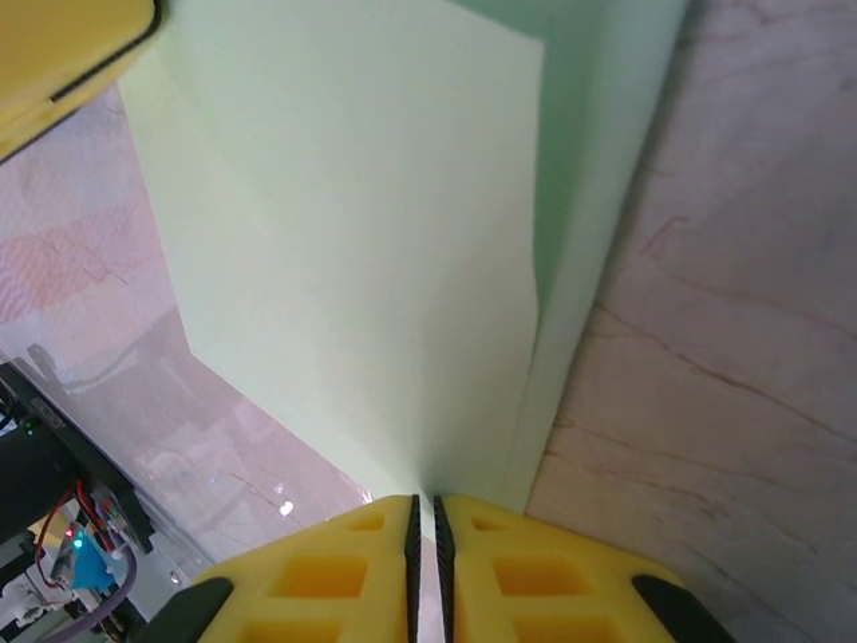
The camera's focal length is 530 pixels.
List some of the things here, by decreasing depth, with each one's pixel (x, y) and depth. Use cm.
1. white paper sheet: [342, 192], 7.1 cm
2. yellow case: [56, 56], 6.4 cm

